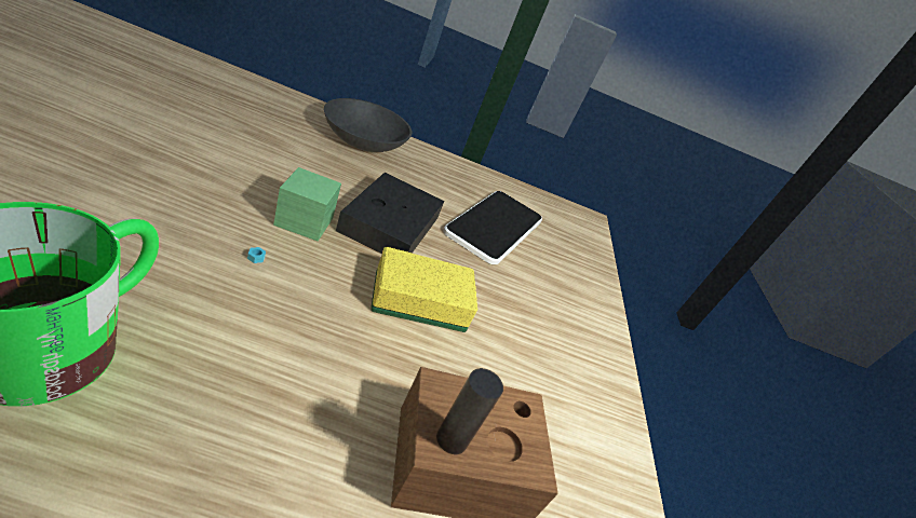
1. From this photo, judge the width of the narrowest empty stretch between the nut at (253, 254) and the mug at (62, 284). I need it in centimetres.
Roughly 8 cm
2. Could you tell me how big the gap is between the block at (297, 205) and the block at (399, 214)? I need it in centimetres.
Roughly 1 cm
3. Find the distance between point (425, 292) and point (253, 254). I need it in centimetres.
Roughly 15 cm
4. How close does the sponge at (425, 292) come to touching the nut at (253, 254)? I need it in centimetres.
Roughly 10 cm
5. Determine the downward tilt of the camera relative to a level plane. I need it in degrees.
Roughly 35 deg
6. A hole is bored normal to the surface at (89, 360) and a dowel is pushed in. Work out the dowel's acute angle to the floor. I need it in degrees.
Roughly 4 deg
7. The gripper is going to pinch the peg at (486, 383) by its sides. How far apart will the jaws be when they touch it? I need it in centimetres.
Roughly 2 cm
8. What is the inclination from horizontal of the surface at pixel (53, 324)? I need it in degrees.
Roughly 87 deg
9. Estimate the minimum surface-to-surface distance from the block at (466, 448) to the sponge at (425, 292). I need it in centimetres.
Roughly 9 cm
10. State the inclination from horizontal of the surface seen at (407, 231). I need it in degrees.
Roughly 0 deg
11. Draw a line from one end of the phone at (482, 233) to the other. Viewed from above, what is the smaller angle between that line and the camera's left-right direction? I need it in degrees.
Roughly 60 deg
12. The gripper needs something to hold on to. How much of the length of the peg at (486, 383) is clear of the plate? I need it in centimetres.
Roughly 6 cm
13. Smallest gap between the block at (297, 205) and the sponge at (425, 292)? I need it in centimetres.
Roughly 6 cm
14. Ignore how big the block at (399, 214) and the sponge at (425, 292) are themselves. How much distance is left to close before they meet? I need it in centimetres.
Roughly 2 cm
